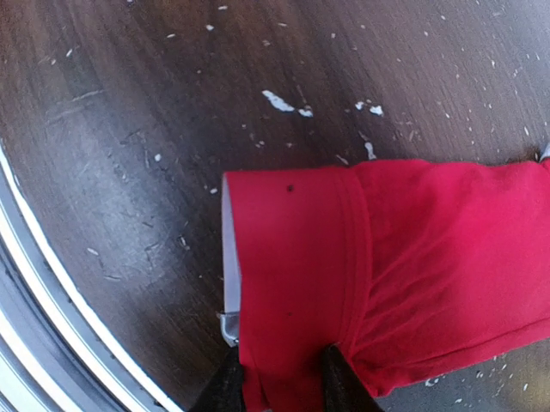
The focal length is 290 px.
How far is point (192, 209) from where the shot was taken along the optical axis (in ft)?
0.29

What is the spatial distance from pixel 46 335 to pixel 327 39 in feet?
0.54

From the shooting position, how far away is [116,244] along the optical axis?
0.08 meters

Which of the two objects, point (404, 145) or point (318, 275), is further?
point (404, 145)

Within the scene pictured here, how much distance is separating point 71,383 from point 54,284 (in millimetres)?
44

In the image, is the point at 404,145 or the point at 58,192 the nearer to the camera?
the point at 58,192

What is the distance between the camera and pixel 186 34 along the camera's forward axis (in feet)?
0.27

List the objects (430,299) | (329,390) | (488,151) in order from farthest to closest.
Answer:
1. (488,151)
2. (430,299)
3. (329,390)

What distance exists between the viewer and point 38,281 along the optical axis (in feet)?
0.29

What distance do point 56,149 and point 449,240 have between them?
135 millimetres

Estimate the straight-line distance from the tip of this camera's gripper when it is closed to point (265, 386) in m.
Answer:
0.01

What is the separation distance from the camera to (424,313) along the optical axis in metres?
0.09

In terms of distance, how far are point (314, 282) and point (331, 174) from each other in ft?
0.10

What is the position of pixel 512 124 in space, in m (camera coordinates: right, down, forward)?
(0.127, -0.043, 0.120)

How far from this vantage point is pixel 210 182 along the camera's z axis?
89mm

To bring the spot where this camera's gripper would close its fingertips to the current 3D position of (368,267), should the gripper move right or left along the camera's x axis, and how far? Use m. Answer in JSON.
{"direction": "right", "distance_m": 0.023}

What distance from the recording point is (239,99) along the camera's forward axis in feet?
0.29

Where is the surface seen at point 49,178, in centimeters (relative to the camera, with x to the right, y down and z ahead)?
(-7.7, -0.9, 7.7)

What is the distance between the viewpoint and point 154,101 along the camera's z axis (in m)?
0.08

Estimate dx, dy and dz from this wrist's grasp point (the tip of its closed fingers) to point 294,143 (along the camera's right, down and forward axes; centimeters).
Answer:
(0.3, -7.4, 0.2)

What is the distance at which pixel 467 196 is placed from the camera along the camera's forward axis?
8.9 centimetres

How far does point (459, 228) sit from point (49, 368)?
0.17 metres

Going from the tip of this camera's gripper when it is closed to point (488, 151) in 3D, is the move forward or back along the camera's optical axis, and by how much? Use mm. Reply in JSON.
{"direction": "forward", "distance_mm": 23}

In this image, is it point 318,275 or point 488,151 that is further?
point 488,151

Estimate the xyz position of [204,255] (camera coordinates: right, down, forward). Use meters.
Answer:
(-0.024, 0.017, 0.090)

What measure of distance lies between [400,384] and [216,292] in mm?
80

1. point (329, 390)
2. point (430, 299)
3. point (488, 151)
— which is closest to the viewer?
point (329, 390)
